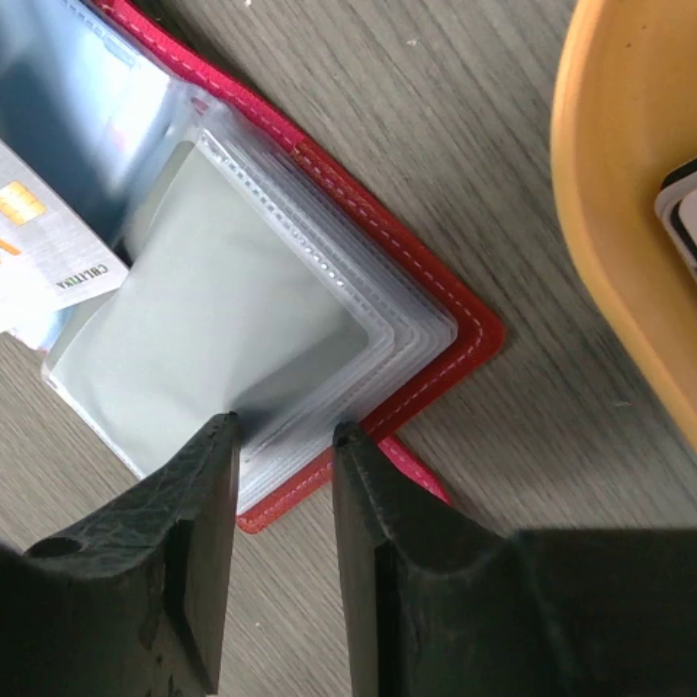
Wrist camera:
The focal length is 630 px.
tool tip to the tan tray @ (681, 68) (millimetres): 103
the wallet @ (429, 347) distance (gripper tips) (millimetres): 44
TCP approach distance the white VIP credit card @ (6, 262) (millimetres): 30
